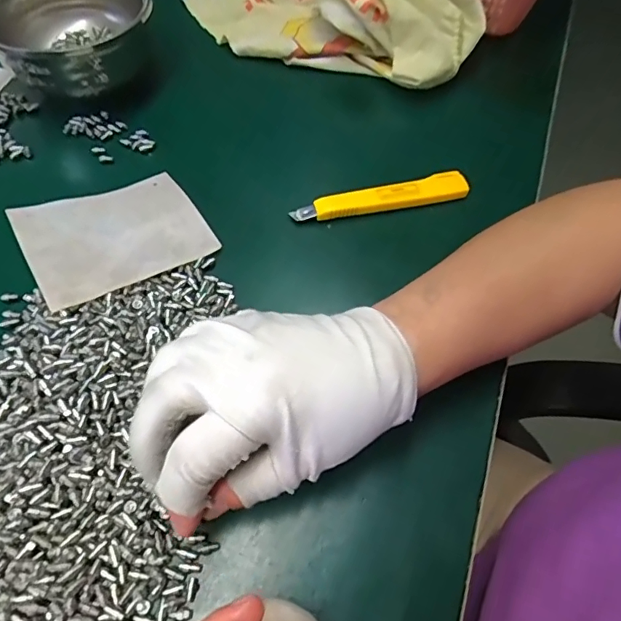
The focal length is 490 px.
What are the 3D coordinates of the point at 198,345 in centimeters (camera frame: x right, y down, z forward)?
(-4.8, 1.5, 20.9)

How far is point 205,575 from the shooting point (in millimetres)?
231

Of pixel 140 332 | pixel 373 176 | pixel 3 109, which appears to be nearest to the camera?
pixel 140 332

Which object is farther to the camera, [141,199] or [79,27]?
[79,27]

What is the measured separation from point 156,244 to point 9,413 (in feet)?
0.427

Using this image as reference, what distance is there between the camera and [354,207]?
0.339 m

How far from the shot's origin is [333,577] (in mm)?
232

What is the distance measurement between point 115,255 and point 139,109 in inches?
8.09

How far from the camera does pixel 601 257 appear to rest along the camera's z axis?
0.280 meters

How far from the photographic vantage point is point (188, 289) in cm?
30.6

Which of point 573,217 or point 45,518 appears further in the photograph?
point 573,217

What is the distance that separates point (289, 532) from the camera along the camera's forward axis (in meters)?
0.242

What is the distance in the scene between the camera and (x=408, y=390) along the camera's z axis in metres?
0.225

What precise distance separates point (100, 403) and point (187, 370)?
3.31 inches

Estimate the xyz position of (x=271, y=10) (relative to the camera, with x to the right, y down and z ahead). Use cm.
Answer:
(-3.7, -28.9, 46.7)

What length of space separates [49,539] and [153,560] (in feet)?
0.162

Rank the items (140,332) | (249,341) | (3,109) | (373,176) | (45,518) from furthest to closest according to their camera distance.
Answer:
(373,176) → (3,109) → (140,332) → (45,518) → (249,341)

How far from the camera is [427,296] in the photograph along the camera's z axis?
249mm

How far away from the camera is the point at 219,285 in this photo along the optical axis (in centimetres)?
30.8

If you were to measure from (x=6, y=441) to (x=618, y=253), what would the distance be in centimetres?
34.7

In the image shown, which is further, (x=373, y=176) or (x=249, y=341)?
(x=373, y=176)

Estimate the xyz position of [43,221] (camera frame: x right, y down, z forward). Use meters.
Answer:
(-0.175, -0.058, 0.318)

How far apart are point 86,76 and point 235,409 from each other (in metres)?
0.306
